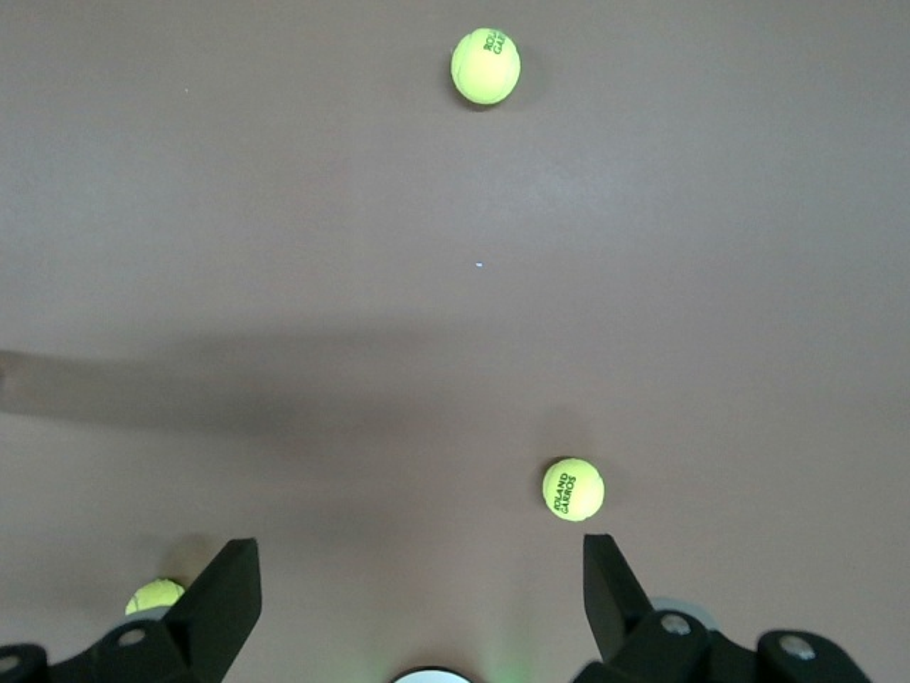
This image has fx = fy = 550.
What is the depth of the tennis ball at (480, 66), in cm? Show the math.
Real size ≈ 6.7 cm
Edges: (451, 66), (519, 66)
Size in pixels = 519 - 451 = 68 px
Distance = focal length × real size / size in pixels = 550 × 6.7 / 68 = 54.2 cm
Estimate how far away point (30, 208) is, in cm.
60.9
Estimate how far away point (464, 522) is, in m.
0.672
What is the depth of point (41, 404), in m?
0.651
